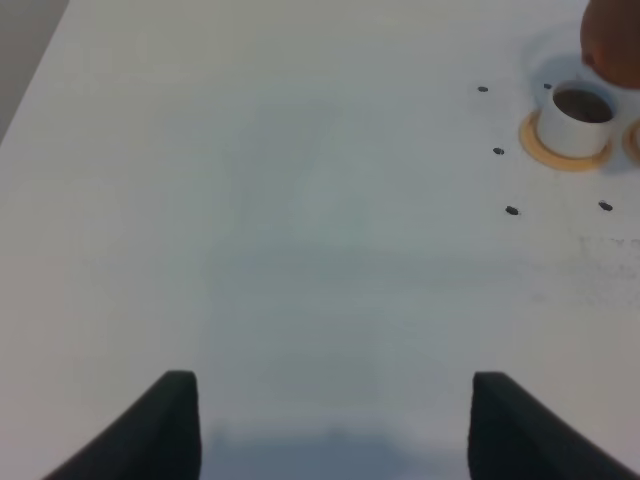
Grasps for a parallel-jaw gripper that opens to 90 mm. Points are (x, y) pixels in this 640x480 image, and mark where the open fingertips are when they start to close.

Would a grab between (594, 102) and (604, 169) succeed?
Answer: Yes

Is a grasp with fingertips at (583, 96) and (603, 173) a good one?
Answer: Yes

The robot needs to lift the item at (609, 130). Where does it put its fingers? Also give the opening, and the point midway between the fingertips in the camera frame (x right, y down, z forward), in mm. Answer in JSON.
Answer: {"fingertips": [[523, 116], [623, 146]], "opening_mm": 72, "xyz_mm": [179, -81, 445]}

